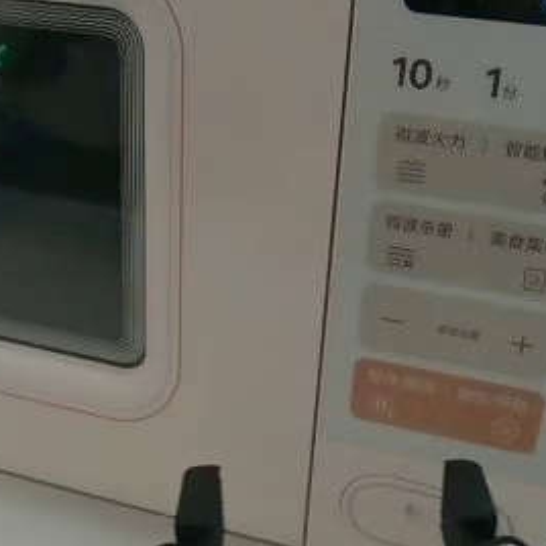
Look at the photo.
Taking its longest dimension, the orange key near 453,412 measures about 5.9 centimetres.
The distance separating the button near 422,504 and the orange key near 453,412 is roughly 3.9 centimetres.
